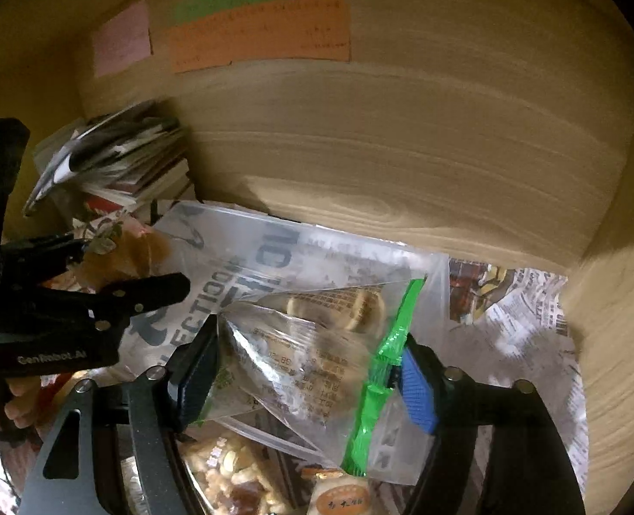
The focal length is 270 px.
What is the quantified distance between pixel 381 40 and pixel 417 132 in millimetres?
90

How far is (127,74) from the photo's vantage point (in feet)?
0.749

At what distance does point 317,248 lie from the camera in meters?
0.313

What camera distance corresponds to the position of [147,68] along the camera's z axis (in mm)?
221

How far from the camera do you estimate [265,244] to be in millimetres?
316

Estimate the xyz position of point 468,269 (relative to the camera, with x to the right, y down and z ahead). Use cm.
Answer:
(17.0, 1.4, 26.3)

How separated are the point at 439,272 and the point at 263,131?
21.9 cm

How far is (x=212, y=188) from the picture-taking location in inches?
13.18

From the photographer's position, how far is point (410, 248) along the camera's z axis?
28.9cm

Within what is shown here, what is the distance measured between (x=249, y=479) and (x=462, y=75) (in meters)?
0.327

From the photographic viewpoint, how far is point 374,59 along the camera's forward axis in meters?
0.175

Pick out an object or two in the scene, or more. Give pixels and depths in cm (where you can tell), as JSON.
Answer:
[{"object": "newspaper-covered table", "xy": [525, 314], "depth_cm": 23.6}, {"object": "clear zip bag", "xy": [310, 357]}]

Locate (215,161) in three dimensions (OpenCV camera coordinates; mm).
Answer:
(-126, -121, 301)

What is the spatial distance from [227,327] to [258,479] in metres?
0.103

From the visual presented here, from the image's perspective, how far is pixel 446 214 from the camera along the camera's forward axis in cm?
25.5

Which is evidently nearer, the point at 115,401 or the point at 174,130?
the point at 115,401

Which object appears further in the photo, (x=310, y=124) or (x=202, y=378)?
(x=310, y=124)

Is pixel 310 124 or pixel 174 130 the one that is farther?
pixel 174 130
